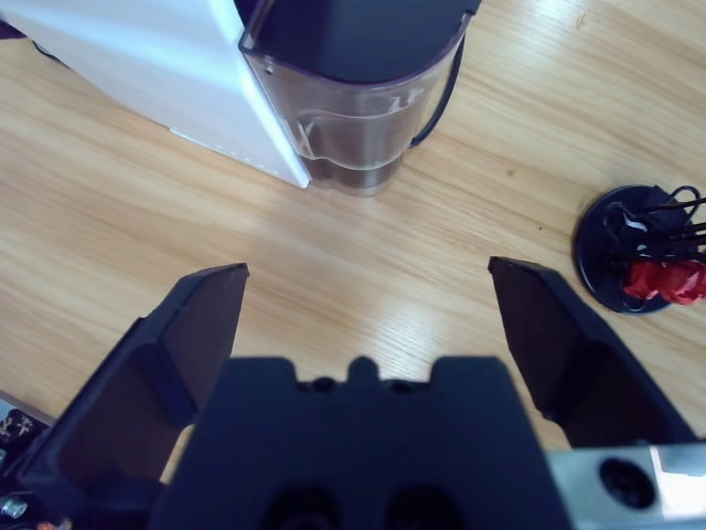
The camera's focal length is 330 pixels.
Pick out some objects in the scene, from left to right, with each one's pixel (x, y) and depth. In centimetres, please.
1. white coffee machine: [297, 92]; 12.6 cm
2. black round base: [594, 246]; 27.8 cm
3. red plastic wrapper: [676, 282]; 21.8 cm

